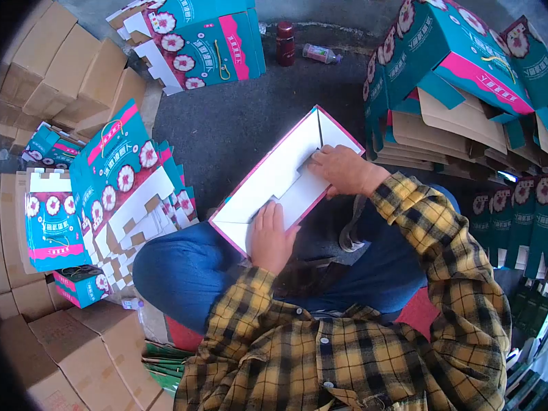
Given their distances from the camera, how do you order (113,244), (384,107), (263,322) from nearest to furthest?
(263,322) → (384,107) → (113,244)

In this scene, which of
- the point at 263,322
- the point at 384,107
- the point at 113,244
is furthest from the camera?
the point at 113,244

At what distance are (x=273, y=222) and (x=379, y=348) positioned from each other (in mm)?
289

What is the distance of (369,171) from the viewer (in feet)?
0.960

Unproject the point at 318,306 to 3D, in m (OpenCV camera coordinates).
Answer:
(0.092, 0.219, 0.411)

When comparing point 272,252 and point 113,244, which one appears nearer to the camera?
point 272,252

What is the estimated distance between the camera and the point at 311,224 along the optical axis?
2.444 ft

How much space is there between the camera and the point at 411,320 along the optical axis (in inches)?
25.63

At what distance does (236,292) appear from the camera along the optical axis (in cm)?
35.3

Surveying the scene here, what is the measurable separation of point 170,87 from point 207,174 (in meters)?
0.484

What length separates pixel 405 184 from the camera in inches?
10.30

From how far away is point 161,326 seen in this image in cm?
84.4

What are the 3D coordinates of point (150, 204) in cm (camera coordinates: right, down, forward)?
(-41.1, -0.2, 61.6)

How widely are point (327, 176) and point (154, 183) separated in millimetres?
539

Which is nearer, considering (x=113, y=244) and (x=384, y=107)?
(x=384, y=107)

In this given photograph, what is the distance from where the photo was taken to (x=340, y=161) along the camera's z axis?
0.337 m

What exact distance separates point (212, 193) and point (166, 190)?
20.6 cm

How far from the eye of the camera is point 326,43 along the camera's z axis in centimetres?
72.0

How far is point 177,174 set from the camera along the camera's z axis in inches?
29.46

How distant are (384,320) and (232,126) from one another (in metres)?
0.817

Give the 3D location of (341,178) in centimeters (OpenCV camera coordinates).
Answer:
(10.9, -4.4, 32.8)

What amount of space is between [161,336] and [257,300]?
0.930m
